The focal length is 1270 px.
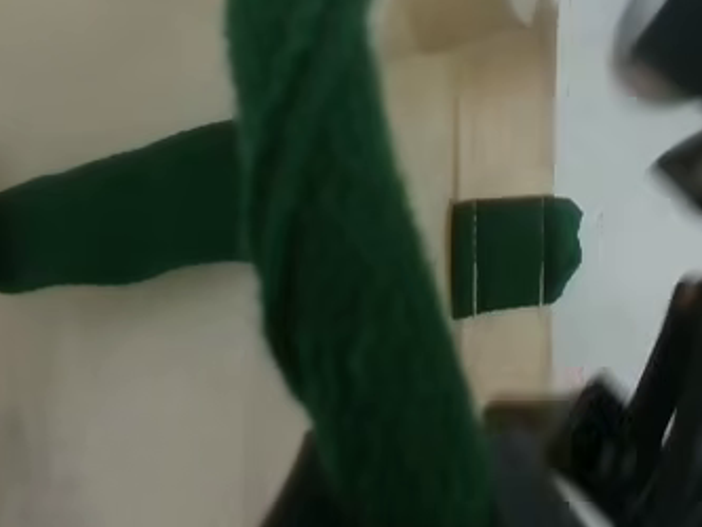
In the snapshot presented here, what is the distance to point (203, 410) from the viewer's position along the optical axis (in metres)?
0.406

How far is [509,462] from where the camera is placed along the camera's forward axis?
11.0cm

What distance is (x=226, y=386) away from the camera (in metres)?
0.406

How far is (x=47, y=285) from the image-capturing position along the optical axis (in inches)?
15.95

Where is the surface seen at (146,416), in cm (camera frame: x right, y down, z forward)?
(-6.4, 4.8, 40.7)

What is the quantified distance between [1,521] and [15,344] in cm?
5.5

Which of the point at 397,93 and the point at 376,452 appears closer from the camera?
the point at 376,452

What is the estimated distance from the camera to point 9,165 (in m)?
0.419

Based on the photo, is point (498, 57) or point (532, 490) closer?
point (532, 490)

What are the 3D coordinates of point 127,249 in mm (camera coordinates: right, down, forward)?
(-68, -4, 390)

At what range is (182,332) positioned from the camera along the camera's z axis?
0.409 meters

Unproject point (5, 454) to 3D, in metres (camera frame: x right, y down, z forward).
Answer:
(-0.109, 0.060, 0.410)

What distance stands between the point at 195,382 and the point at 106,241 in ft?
0.175

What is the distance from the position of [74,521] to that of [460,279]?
0.142 metres

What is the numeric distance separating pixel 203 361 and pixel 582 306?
4.84 inches

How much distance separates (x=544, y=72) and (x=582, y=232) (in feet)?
0.185

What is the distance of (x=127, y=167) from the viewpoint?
39.0cm

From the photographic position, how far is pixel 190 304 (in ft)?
1.343

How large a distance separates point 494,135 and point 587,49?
4.6 centimetres

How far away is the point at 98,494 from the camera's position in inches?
16.01

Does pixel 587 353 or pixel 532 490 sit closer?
pixel 532 490
